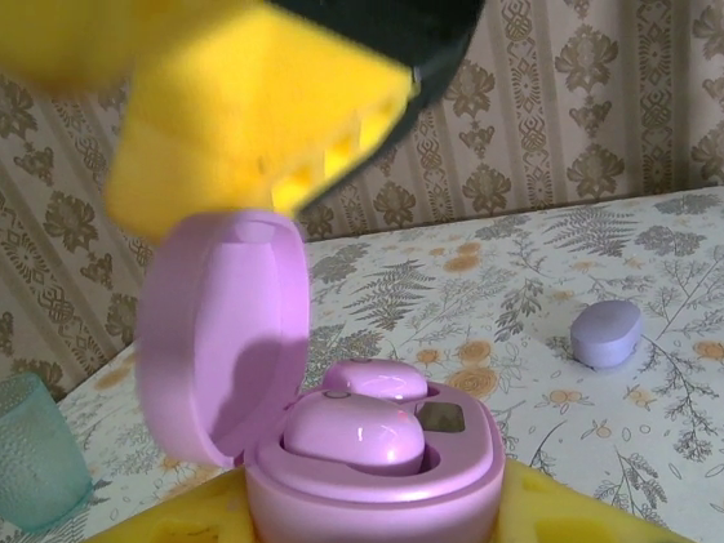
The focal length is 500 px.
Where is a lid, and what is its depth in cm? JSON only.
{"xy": [225, 303], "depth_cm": 8.8}
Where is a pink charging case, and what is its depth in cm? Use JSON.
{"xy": [356, 535], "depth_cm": 6.0}
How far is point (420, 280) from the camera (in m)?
0.556
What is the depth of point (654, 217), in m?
0.530
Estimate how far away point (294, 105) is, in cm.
9.6
